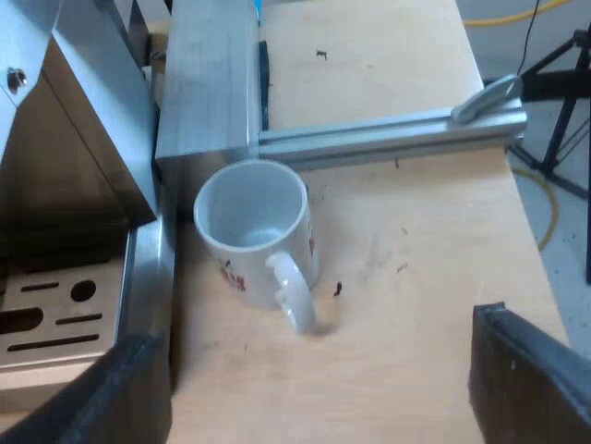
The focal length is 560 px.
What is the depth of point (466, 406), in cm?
38.9
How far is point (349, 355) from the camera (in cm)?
42.0
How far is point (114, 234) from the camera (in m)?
0.442
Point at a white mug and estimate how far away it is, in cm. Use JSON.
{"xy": [254, 231], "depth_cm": 46.0}
